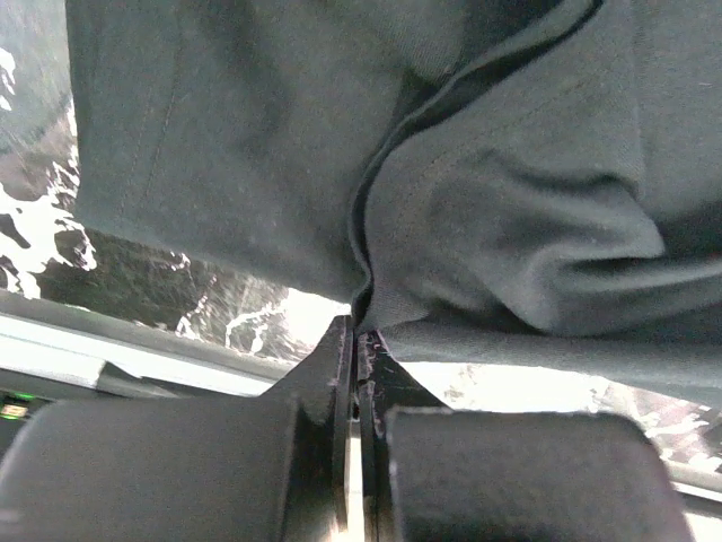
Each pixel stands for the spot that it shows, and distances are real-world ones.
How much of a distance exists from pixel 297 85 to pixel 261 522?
0.11 metres

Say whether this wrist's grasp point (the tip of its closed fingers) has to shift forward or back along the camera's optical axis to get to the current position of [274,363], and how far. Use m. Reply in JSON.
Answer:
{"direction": "forward", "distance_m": 0.053}

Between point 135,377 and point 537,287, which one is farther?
point 135,377

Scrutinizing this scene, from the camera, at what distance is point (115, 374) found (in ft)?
0.68

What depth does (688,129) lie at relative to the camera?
12.3cm

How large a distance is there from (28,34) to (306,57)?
0.08 m

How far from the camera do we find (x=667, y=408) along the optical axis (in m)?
0.21

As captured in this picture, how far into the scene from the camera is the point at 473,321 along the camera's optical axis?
15.5 centimetres

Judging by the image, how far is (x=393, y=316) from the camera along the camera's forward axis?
0.15m

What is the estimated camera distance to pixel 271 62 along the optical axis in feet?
0.37

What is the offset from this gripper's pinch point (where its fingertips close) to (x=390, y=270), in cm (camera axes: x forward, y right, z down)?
(-0.7, 1.1, -2.1)

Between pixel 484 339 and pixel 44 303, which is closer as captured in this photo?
pixel 484 339

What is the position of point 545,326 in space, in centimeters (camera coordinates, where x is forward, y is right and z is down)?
(15.2, 6.3, 1.8)

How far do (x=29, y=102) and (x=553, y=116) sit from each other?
149mm

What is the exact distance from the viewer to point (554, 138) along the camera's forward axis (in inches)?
4.46

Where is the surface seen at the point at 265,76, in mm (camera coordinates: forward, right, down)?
(116, -26, -53)

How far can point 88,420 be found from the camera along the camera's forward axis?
0.03 meters

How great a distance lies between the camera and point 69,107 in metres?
0.13

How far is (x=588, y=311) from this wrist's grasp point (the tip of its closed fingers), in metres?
0.08

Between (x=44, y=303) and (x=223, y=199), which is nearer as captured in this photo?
(x=223, y=199)

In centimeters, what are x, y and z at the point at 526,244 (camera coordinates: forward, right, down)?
(13.2, 4.9, -0.9)

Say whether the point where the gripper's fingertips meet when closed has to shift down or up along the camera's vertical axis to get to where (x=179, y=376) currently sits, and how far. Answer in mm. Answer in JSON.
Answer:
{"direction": "down", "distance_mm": 30}

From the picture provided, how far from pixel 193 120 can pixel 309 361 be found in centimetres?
7.6

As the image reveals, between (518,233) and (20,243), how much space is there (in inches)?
6.88

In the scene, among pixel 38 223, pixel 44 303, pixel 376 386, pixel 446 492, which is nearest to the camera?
pixel 446 492

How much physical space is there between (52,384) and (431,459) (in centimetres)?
22.8

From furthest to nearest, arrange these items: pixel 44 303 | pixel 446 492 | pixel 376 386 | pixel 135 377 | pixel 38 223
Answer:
pixel 135 377 > pixel 44 303 > pixel 38 223 > pixel 376 386 > pixel 446 492
